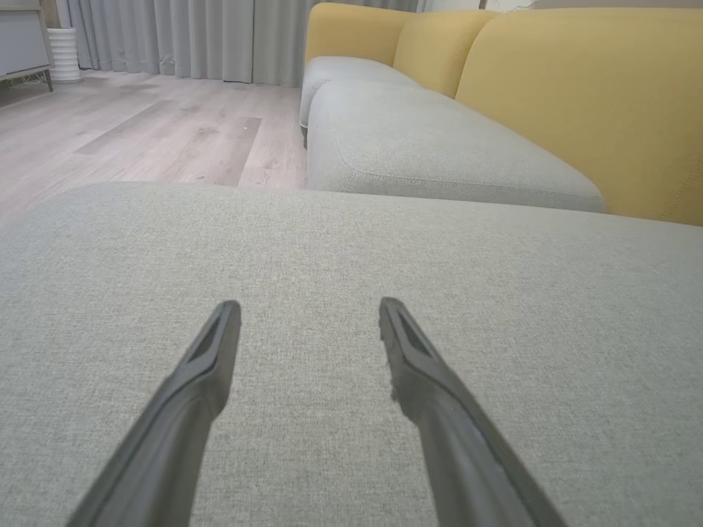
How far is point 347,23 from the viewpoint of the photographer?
8.298 feet

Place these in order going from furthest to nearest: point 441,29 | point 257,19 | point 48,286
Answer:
point 257,19 > point 441,29 > point 48,286

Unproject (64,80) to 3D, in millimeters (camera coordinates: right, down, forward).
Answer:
(-2214, -1428, 2516)

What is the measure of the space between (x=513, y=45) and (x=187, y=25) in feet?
10.064

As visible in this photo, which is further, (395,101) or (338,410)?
(395,101)

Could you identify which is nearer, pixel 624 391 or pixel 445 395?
pixel 445 395

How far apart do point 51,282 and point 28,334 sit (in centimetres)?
5.5

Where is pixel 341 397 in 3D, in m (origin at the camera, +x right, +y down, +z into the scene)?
(-0.006, 0.075, 0.199)

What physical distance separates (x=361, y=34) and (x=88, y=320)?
2.872 metres

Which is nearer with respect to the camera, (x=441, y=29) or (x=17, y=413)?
(x=17, y=413)

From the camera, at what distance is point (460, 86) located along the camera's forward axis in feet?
5.188

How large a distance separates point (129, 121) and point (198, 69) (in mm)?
1783

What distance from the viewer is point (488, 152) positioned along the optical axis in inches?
30.61

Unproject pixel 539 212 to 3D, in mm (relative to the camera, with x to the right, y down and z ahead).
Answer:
(236, -64, 485)

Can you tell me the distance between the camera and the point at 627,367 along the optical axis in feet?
0.833

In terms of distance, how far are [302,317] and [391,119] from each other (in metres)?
0.775

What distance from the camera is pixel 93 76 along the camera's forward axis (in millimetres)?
2836

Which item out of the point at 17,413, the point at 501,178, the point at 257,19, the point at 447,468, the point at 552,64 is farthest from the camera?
the point at 257,19

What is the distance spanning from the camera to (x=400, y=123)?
88.2cm

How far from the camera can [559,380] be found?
23.5 cm

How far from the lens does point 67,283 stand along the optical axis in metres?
0.239

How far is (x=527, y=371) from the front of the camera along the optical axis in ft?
0.774

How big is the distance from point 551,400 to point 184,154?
1680 mm
